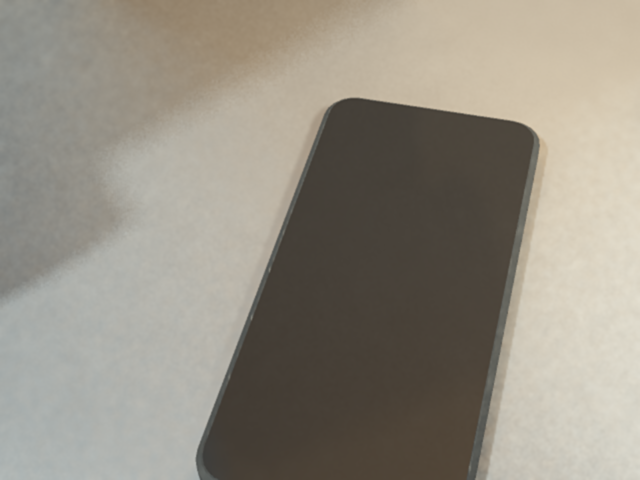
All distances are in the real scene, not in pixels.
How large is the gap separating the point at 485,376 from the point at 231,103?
140mm

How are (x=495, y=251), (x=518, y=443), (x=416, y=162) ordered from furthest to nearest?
(x=416, y=162)
(x=495, y=251)
(x=518, y=443)

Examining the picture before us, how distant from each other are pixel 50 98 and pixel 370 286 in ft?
0.47

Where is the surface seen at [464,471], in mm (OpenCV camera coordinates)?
(36, 58, 266)

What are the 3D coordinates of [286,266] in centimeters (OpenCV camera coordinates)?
(-1.0, 0.8, 31.0)

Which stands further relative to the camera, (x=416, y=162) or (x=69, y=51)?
(x=69, y=51)

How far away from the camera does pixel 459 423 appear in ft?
0.90

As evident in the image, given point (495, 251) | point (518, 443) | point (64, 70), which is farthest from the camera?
point (64, 70)

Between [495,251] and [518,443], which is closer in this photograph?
[518,443]

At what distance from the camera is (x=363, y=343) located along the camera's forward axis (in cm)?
29.2

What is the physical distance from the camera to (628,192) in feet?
1.09

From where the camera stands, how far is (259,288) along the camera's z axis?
307mm

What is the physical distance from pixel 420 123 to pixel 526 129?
0.03 meters

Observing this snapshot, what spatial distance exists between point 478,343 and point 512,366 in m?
0.01

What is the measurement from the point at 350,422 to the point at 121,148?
13.4cm

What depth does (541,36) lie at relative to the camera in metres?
0.38

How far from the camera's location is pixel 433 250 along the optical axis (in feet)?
1.02

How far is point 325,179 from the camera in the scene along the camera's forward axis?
13.05 inches

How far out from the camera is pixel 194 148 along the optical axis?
355 mm

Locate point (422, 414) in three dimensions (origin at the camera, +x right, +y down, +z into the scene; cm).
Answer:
(2.7, 4.5, 27.7)

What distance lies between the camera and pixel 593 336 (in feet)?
0.98

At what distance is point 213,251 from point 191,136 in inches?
2.02

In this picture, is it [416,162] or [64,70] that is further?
[64,70]
